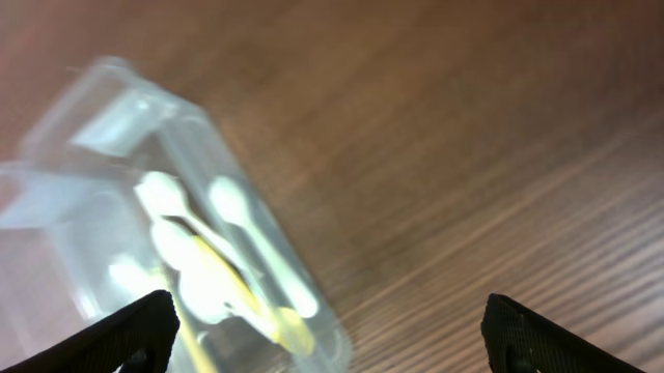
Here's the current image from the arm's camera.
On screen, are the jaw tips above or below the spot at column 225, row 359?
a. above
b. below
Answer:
a
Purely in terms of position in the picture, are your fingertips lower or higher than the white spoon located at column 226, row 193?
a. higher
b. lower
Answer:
b
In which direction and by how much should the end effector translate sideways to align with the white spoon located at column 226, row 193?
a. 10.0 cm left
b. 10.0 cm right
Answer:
a
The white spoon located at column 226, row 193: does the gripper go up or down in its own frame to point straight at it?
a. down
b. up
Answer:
a
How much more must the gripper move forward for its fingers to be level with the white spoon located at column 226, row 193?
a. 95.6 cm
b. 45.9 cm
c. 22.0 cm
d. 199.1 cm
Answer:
c
